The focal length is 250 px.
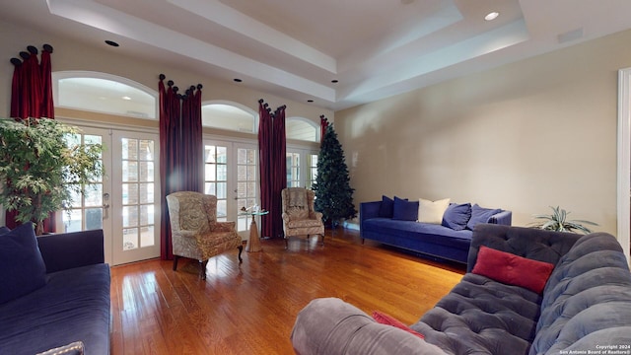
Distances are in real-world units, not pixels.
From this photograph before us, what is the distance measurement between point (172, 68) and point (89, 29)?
112 centimetres

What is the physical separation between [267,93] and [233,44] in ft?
4.83

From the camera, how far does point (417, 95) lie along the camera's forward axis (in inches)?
195

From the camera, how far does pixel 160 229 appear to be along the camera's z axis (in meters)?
3.90

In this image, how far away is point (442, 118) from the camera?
462 cm

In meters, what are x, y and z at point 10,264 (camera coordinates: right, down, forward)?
(-2.09, 0.60, 1.69)

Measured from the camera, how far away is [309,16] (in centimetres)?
343

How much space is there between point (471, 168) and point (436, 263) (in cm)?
178

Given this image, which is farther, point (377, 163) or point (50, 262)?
point (377, 163)

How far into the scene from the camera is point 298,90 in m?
5.06

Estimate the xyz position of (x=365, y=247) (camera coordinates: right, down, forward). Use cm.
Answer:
(94, 131, 465)

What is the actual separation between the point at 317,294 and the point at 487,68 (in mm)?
4356

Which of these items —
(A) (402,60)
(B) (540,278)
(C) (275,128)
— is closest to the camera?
(B) (540,278)

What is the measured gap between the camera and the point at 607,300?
85cm

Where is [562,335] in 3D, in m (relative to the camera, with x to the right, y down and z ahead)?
(0.77, 0.50, 0.77)

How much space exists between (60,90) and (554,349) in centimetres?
506

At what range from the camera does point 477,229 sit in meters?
2.35

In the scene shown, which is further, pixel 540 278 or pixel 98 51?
pixel 98 51

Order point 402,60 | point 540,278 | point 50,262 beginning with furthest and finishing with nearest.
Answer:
point 402,60 > point 50,262 > point 540,278

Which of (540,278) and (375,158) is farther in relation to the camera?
(375,158)

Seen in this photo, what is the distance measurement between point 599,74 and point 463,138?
170 cm

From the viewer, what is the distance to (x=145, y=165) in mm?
3832

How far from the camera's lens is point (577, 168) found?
3.33 meters
